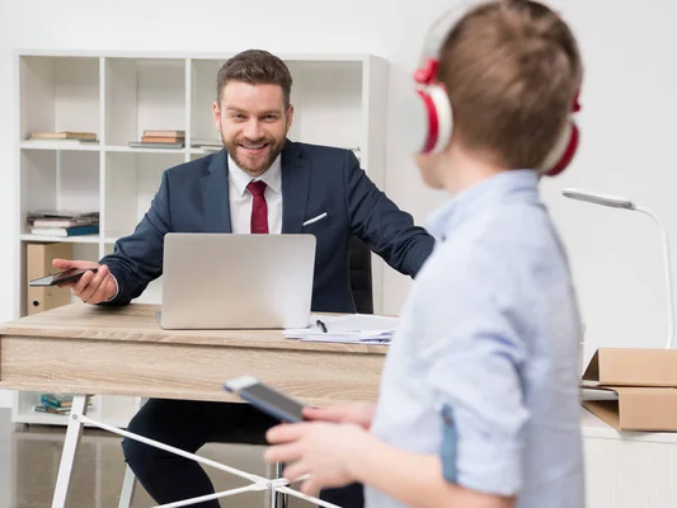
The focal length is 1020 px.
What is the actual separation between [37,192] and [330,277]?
225cm

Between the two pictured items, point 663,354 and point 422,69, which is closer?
point 422,69

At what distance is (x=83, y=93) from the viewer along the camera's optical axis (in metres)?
4.75

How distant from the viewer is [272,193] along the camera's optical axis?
2828mm

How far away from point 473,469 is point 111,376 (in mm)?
1392

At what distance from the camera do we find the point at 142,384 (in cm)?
218

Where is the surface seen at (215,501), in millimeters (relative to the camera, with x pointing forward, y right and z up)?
(2576, -310, -621)

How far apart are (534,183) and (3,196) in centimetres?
417

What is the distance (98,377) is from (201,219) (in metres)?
0.69

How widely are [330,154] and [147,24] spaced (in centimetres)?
210

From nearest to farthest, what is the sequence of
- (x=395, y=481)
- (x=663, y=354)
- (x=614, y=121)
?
(x=395, y=481) → (x=663, y=354) → (x=614, y=121)

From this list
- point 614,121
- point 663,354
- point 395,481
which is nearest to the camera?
point 395,481

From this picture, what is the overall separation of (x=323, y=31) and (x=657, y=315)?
191cm

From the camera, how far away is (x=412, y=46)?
4.51 metres

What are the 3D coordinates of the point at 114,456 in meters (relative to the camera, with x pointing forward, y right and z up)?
(4.07, -0.89, -0.80)

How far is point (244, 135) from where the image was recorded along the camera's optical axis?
8.89 feet

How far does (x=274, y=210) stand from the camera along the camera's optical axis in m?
2.82

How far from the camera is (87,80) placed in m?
4.74

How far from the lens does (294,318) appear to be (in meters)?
2.25

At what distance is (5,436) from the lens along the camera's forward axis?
436cm

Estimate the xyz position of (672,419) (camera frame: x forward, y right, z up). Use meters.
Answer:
(2.01, 0.66, -0.33)

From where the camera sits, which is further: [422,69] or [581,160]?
[581,160]

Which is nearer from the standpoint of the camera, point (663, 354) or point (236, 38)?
point (663, 354)
